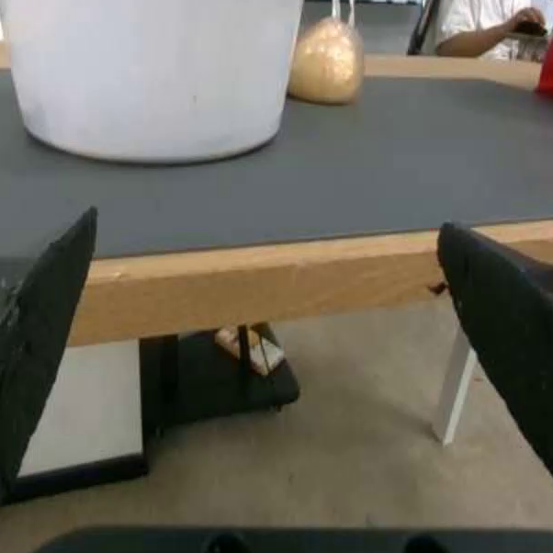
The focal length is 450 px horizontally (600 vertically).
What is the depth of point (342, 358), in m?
1.461
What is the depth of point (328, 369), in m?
1.416
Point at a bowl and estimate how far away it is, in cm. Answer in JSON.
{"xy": [144, 41], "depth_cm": 24.4}
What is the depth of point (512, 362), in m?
0.098
